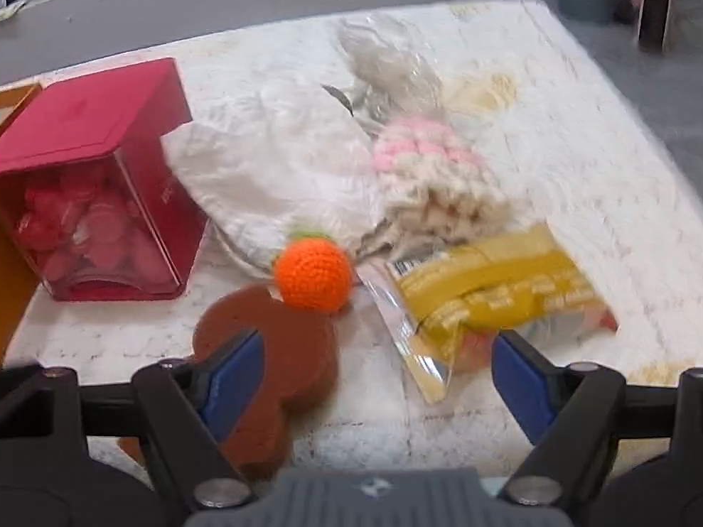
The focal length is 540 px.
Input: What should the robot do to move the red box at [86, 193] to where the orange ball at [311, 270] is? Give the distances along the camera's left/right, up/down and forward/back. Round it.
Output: Right by 13 cm, down by 4 cm, back by 0 cm.
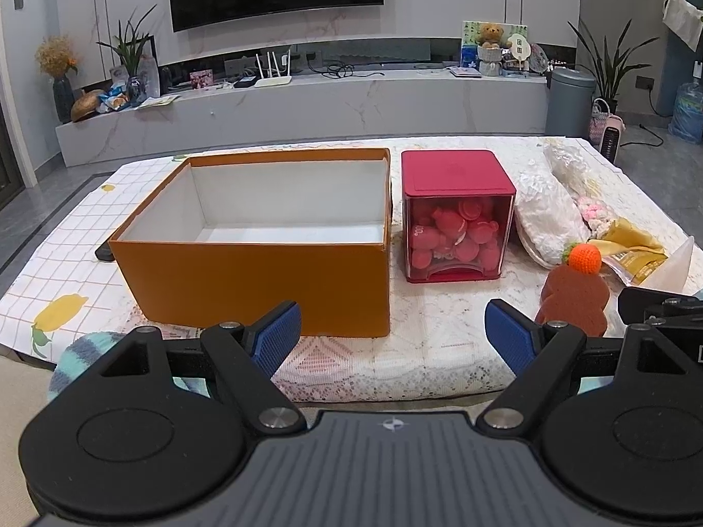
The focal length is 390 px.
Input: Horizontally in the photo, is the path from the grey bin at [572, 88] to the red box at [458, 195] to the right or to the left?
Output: Left.
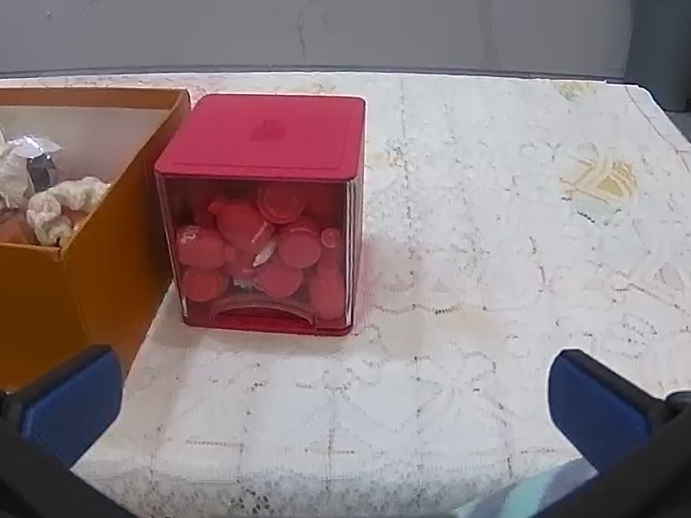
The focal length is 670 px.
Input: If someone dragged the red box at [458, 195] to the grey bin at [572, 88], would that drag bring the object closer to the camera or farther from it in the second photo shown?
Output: Farther.
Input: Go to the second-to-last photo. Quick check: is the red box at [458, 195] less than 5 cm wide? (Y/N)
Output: N.
